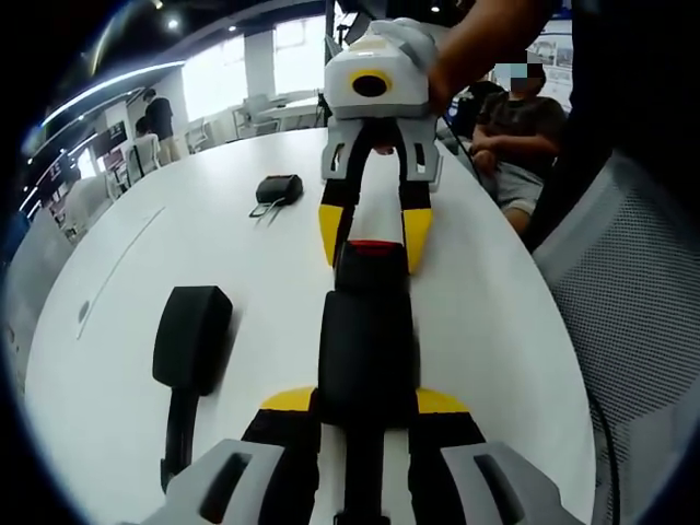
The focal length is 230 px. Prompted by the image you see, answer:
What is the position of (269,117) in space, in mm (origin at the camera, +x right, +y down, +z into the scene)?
(-867, -1546, 1689)

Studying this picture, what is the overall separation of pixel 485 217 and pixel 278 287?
242 millimetres

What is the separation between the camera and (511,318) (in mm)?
152

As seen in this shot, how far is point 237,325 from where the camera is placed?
0.480ft

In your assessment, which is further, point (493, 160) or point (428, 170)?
point (493, 160)

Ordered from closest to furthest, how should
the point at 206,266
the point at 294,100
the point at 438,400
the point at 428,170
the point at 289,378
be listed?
the point at 438,400
the point at 289,378
the point at 428,170
the point at 206,266
the point at 294,100

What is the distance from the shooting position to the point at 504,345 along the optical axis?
0.450 feet

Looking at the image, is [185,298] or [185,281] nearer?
[185,298]

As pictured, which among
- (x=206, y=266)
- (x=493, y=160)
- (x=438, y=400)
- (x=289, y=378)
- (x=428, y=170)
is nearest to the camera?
(x=438, y=400)

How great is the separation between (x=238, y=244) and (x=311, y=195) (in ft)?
0.364

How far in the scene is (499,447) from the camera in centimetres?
4.8

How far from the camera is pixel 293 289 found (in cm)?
16.9

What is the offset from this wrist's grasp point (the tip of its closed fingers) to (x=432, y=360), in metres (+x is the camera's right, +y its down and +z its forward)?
(0.041, -0.009, 0.018)

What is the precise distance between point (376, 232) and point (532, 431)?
0.209 meters

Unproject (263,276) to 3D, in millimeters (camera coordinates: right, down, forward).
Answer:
(-80, -3, 178)

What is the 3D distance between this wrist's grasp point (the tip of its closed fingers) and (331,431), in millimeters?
31

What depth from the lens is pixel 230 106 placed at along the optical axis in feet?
9.613

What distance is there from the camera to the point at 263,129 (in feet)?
5.867

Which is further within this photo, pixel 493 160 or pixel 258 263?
pixel 493 160

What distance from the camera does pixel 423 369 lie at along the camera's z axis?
0.424ft

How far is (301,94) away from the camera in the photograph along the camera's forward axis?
2897 mm

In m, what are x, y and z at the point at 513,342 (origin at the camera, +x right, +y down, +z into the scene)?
(0.111, 0.046, 0.138)

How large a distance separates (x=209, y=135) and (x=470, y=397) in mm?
4907

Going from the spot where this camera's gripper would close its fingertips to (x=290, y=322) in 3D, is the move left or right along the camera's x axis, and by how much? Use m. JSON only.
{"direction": "left", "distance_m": 0.051}

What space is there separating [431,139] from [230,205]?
25.5 centimetres

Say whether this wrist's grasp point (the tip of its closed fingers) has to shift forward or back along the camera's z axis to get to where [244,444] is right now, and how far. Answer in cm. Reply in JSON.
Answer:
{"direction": "back", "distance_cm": 6.4}

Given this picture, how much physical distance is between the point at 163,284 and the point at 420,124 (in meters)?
0.279
